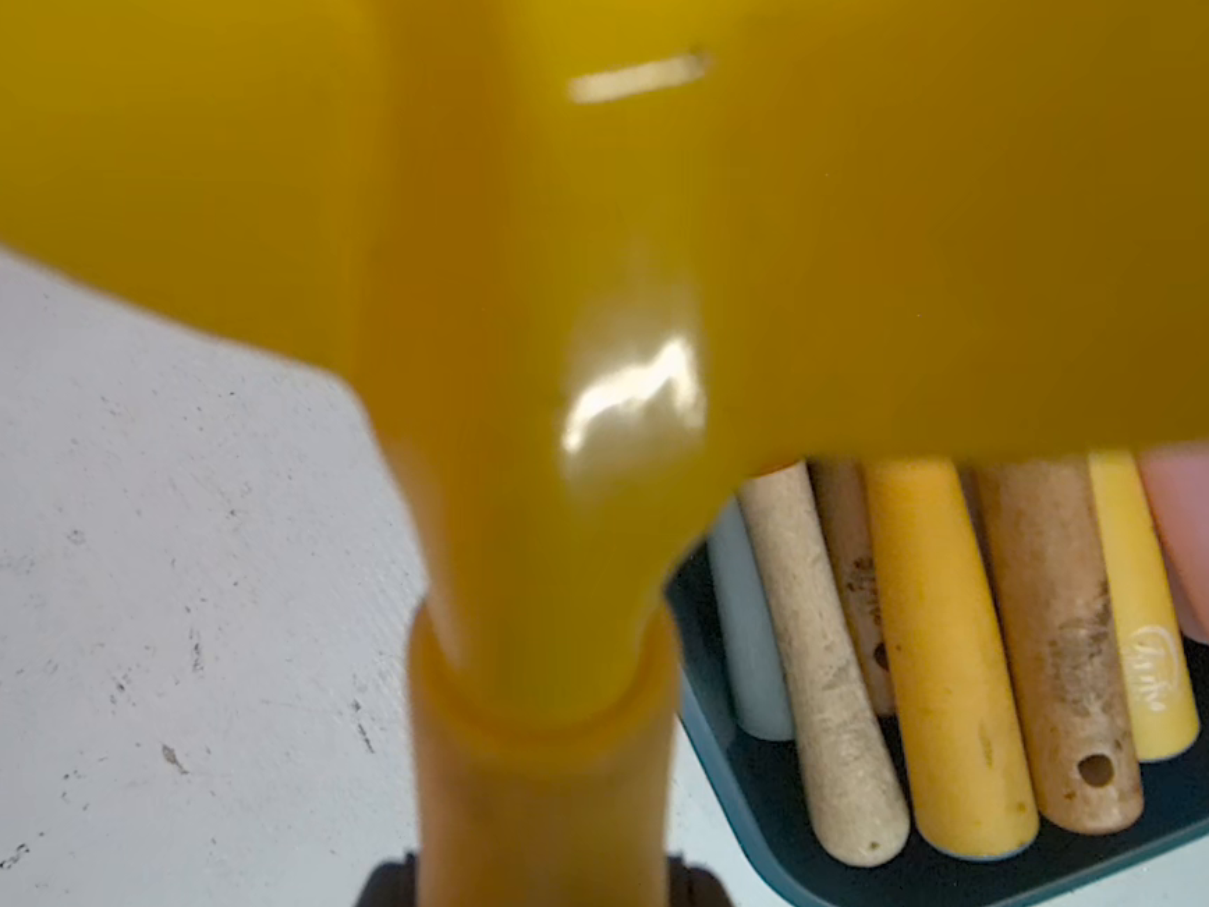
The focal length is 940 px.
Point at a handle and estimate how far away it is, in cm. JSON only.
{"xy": [958, 716], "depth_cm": 20.1}
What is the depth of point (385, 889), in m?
0.09
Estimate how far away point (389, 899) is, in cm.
8.6
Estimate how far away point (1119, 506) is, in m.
0.20
